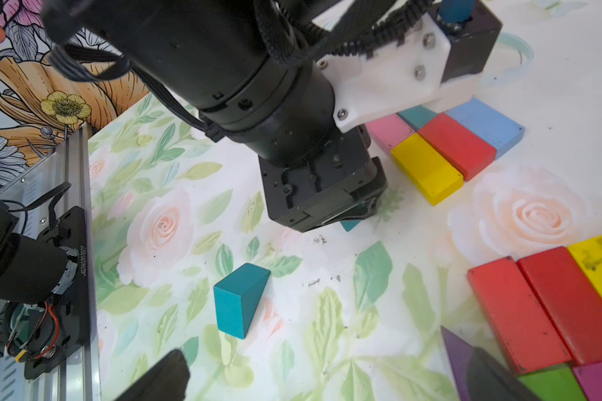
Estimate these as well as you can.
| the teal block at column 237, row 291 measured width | 38 mm |
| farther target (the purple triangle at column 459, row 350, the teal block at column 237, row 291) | The teal block |
